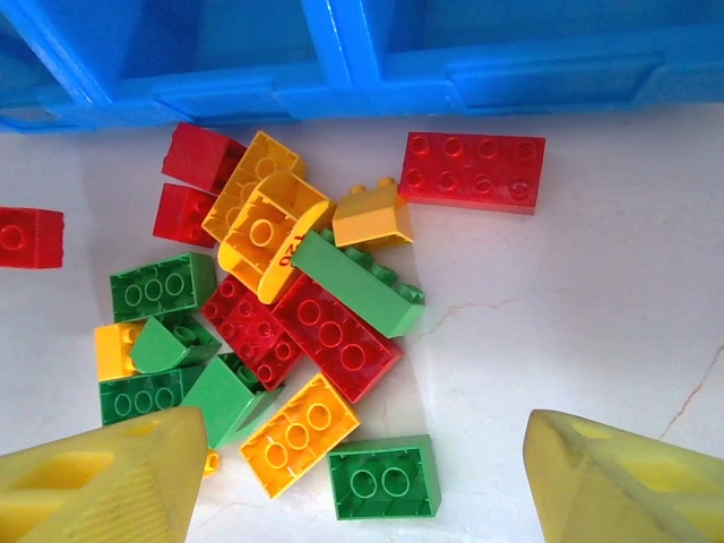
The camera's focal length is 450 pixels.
To line the green lego @ (347, 272) up vertically with the small green brick @ (172, 285) in the picture, must the green lego @ (347, 272) slide to the right?
A) no
B) yes
A)
If the small green brick @ (172, 285) drifted to the left in the image, would it gain clearance from the green lego @ (347, 272)?
A) no
B) yes
B)
